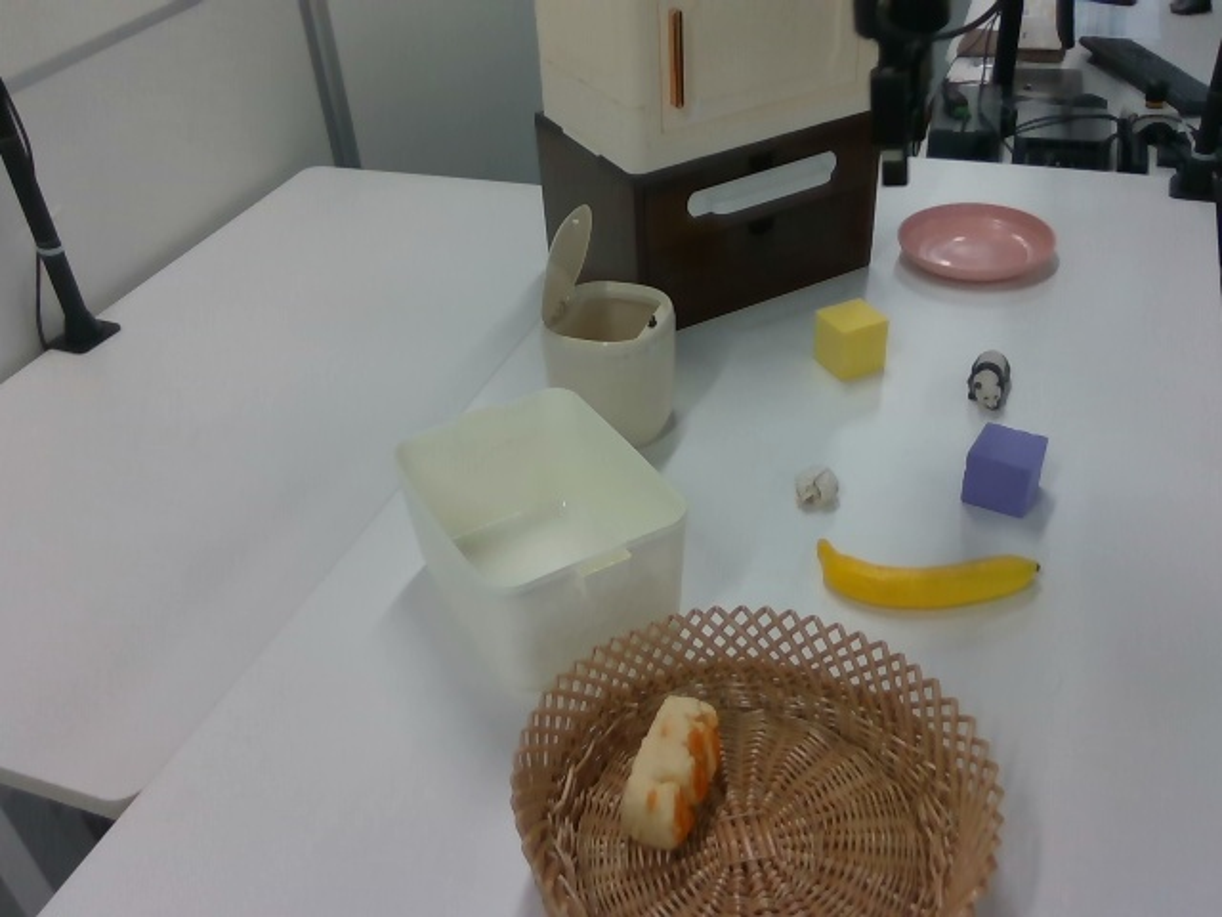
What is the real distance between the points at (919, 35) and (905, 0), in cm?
2.9
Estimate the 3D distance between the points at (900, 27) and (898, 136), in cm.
8.0
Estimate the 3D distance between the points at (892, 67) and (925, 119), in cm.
12.5
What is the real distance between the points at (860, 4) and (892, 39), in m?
0.037
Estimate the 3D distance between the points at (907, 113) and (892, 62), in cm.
4.2
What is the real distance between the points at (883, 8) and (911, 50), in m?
0.044
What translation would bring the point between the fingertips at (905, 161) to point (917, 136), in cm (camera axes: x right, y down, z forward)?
1.7, -2.9, 2.7
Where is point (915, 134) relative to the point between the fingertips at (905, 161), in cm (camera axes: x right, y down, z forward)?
1.5, -3.0, 2.6
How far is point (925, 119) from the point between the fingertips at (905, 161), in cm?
4.7
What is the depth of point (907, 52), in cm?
90.3
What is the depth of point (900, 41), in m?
0.897
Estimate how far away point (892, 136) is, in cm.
91.2
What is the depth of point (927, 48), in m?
0.939
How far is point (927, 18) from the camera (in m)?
0.888
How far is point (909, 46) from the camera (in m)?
0.907
